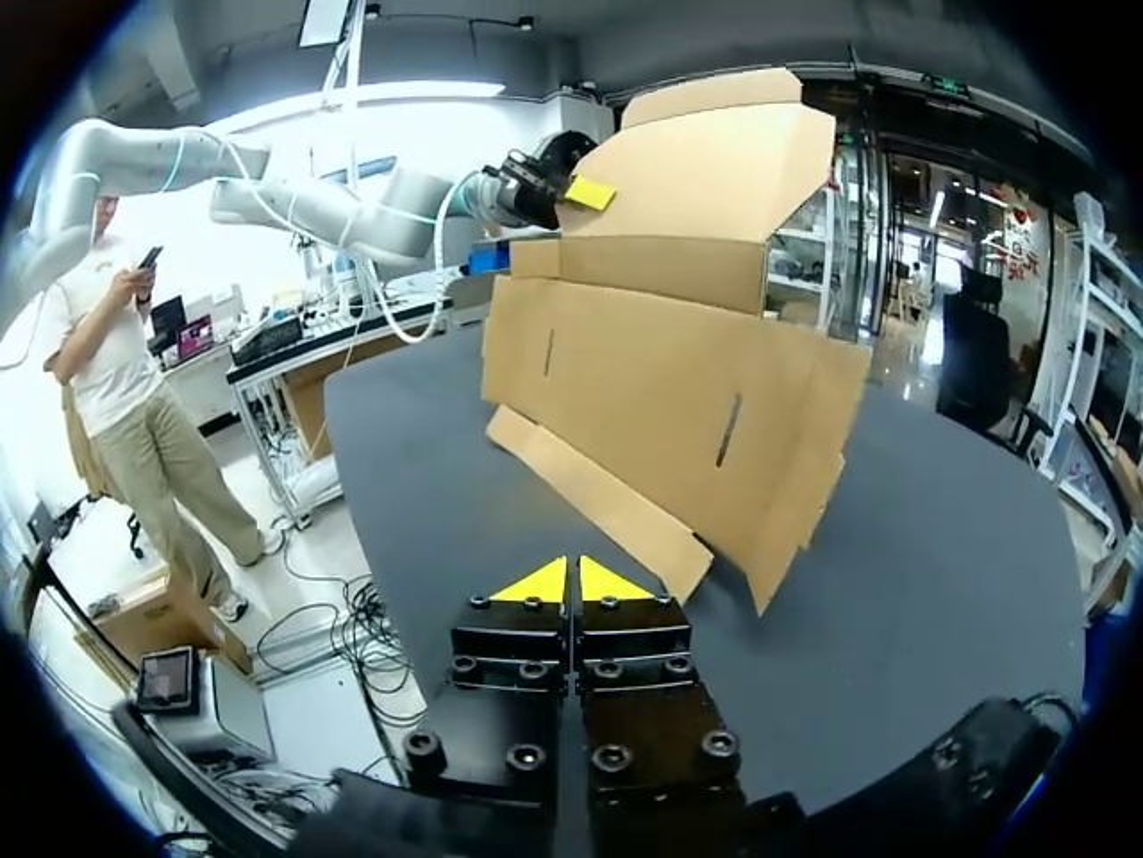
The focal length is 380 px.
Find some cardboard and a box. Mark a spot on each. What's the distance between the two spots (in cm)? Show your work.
Cardboard: at (645, 531), depth ≈ 25.0 cm
Box: at (629, 344), depth ≈ 26.1 cm
Gap across the image ≈ 13.1 cm
Depth gap = 26.1 - 25.0 = 1.1 cm
Straight-line distance = √(gap across the image² + depth gap²) = √(13.1² + 1.1²) = 13.1 cm
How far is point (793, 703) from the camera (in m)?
0.14
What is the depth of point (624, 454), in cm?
27.6
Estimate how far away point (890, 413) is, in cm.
40.0
